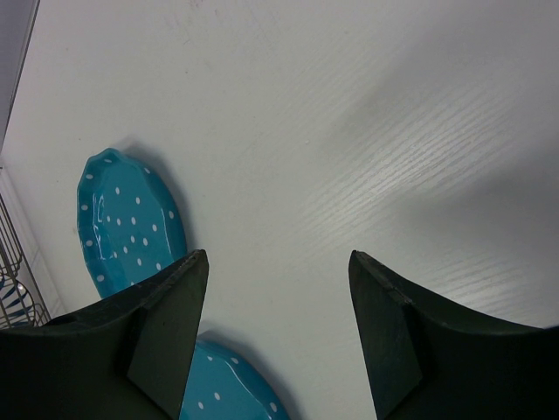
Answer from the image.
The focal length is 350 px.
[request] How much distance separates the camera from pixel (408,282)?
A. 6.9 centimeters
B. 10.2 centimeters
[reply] B
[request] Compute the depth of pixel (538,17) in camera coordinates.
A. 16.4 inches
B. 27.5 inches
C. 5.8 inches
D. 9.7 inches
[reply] C
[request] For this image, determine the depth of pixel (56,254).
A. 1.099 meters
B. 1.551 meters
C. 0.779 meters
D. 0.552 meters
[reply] D
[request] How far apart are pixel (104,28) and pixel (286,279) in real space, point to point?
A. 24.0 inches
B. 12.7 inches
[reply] B
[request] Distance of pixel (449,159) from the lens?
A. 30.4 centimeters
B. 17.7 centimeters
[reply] B
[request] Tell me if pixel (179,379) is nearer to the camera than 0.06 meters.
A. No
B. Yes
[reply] A
